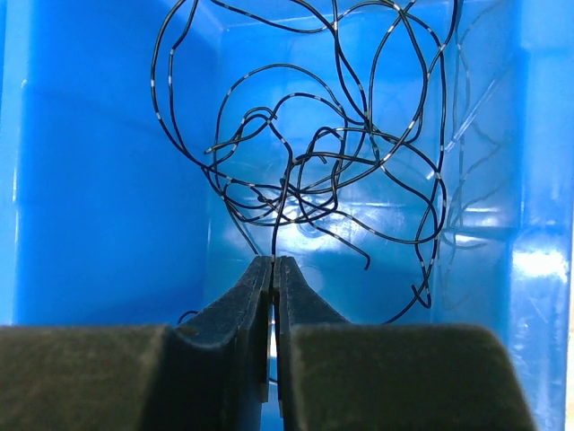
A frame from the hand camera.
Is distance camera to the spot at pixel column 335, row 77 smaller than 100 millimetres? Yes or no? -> no
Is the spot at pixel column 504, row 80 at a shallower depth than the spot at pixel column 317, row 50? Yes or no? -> yes
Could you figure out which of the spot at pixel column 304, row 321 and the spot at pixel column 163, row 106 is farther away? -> spot at pixel column 163, row 106
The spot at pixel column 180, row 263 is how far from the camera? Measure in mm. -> 182
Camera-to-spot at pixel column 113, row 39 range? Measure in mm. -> 133
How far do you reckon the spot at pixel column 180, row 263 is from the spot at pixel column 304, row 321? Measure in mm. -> 119
